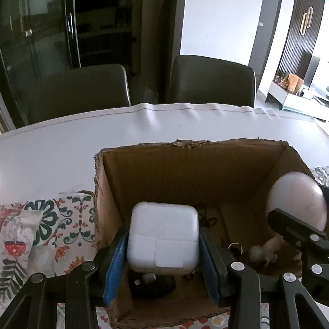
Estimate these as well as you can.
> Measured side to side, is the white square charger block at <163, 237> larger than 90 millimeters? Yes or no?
no
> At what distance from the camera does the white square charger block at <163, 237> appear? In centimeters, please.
10.1 centimeters
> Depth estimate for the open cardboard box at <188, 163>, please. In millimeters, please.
190 millimeters
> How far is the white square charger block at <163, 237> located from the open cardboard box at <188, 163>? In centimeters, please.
10.8 centimeters
